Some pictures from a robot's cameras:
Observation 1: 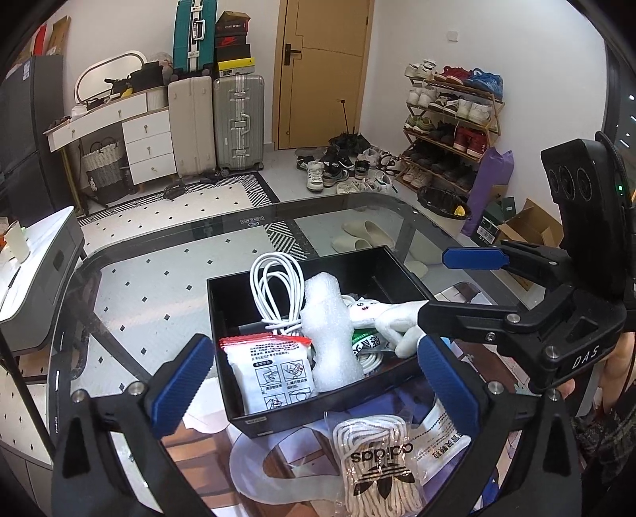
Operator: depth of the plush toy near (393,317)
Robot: 169 mm
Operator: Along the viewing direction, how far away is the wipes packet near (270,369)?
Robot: 141 mm
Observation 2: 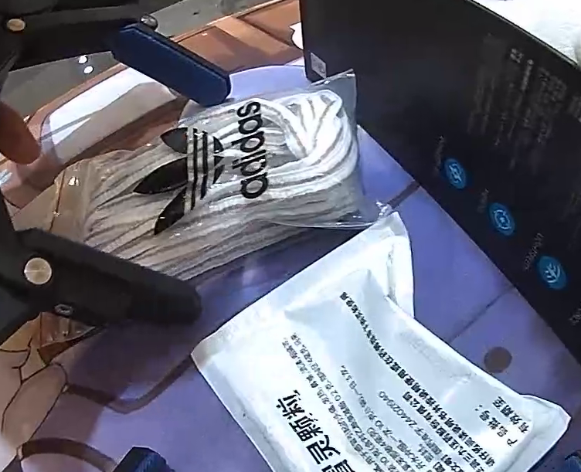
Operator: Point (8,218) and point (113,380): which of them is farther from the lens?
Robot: point (113,380)
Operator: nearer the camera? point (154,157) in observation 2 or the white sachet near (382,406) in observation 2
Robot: the white sachet near (382,406) in observation 2
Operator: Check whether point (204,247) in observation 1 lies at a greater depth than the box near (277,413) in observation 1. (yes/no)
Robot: yes
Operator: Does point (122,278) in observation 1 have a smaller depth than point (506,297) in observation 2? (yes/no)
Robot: no
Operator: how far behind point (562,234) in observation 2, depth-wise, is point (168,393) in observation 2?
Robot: 21 mm
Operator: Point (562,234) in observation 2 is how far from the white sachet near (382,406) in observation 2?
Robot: 62 mm
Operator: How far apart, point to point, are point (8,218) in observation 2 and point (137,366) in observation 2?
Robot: 58 mm
